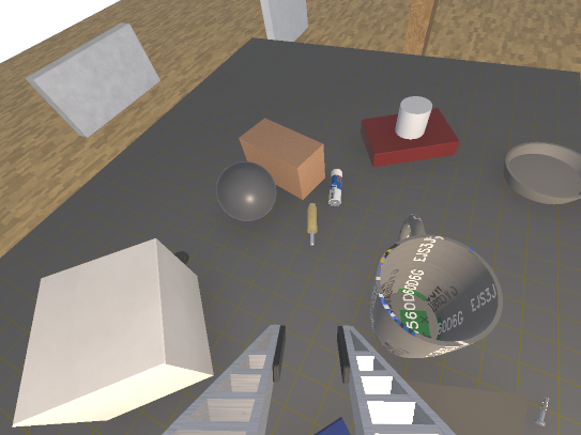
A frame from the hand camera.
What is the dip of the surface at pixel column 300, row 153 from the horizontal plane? about 0 deg
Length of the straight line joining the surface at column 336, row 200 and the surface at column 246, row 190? about 105 millimeters
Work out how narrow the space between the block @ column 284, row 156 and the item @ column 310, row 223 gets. about 16 millimeters
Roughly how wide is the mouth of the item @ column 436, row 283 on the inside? about 69 millimeters
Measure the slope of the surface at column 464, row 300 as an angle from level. about 87 deg
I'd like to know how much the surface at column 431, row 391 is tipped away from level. about 38 deg
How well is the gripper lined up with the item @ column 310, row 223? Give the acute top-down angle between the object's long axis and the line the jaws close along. about 90 deg
